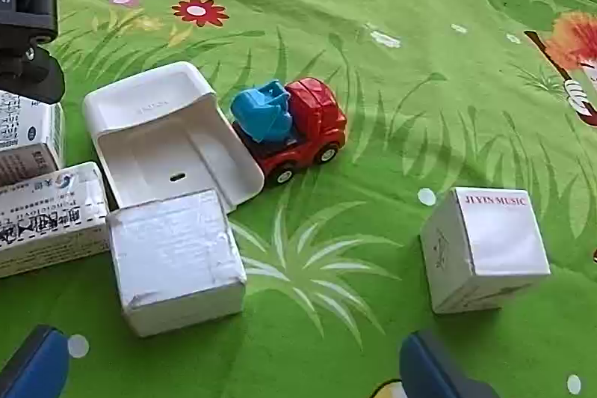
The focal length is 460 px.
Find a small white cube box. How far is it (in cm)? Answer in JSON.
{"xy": [176, 258], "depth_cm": 16.0}
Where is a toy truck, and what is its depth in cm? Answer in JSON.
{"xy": [293, 126], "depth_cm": 21.1}
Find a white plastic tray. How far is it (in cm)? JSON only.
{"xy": [164, 140], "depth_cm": 22.3}
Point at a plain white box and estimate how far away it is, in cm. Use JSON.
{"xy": [483, 248], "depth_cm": 15.8}
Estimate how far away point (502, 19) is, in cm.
31.3
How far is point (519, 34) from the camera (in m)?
0.306
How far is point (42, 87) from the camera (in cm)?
15.7
